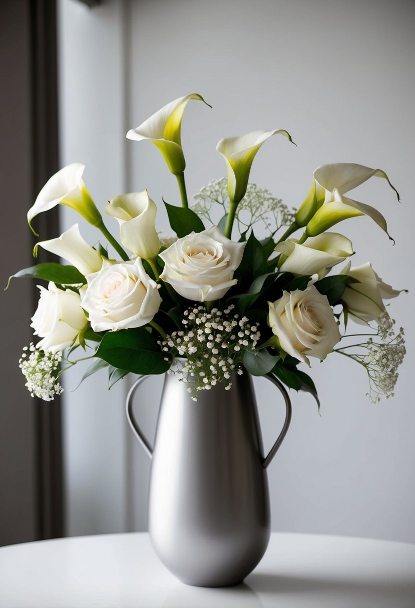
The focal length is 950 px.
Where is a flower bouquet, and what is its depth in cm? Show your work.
Pixel: (210, 279)
Edge pixels: (15, 276), (398, 291)
Span in pixels = √((398 - 15)² + (291 - 276)²) = 383 px
Real span ≈ 40.9 cm
Distance from the camera = focal length · real span / span in pixels = 950 · 40.9 / 383 = 101.4 cm
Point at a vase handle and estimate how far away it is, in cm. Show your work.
Pixel: (285, 424)
Edge pixels: (266, 467), (283, 385)
Span in pixels = √((283 - 266)² + (467 - 385)²) = 84 px
Real span ≈ 9.3 cm
Distance from the camera = focal length · real span / span in pixels = 950 · 9.3 / 84 = 105.2 cm
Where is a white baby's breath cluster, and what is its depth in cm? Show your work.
Pixel: (246, 208)
Edge pixels: (194, 196), (294, 216)
Span in pixels = √((294 - 194)² + (216 - 196)²) = 102 px
Real span ≈ 12.3 cm
Distance from the camera = focal length · real span / span in pixels = 950 · 12.3 / 102 = 114.6 cm
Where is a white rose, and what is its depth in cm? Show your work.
Pixel: (202, 264)
Edge pixels: (162, 279), (244, 248)
Span in pixels = √((244 - 162)² + (279 - 248)²) = 88 px
Real span ≈ 8.8 cm
Distance from the camera = focal length · real span / span in pixels = 950 · 8.8 / 88 = 95.0 cm
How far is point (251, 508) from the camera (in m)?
1.01
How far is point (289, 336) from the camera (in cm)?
95.4
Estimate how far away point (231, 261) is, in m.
0.96
